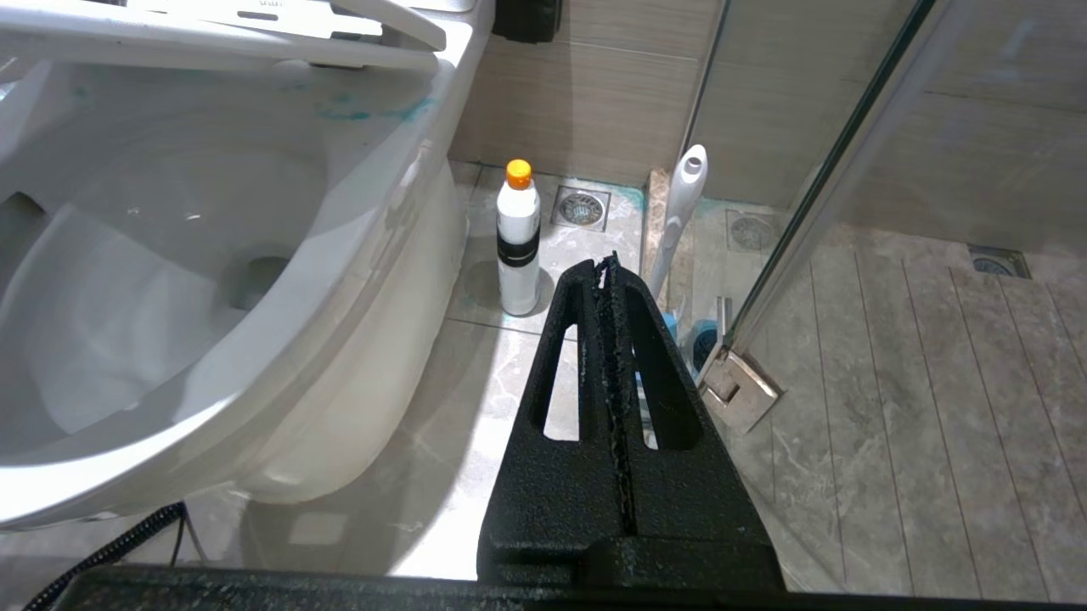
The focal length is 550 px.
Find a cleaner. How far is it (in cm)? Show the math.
Pixel: (518, 238)
Endpoints: (496, 237), (539, 237)
Apparent size = 539 - 496 = 43 px
Physical size ≈ 5.9 cm
Distance from the camera = focal length · physical size / apparent size = 550 · 5.9 / 43 = 75.5 cm
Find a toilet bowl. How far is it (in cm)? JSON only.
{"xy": [211, 254], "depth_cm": 63.2}
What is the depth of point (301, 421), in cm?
52.6
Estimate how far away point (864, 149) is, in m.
0.308
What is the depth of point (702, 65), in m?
0.818
